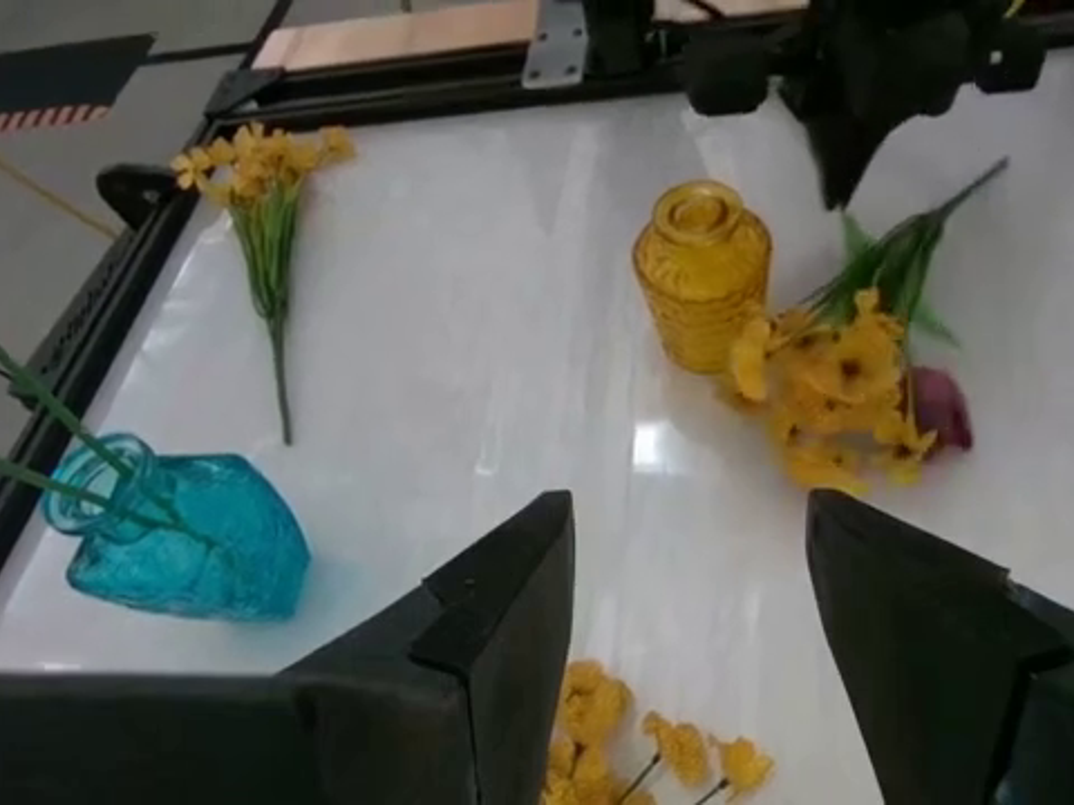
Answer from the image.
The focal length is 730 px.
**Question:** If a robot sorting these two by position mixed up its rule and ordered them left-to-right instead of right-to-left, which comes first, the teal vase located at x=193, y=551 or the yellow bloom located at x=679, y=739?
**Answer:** The teal vase

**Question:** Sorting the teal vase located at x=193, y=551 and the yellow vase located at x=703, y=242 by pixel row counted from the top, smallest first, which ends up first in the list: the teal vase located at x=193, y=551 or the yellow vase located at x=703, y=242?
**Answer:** The yellow vase

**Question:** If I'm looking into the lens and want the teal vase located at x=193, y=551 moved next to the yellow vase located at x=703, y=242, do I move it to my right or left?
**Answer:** Left

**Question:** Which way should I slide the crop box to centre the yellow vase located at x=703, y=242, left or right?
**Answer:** Right

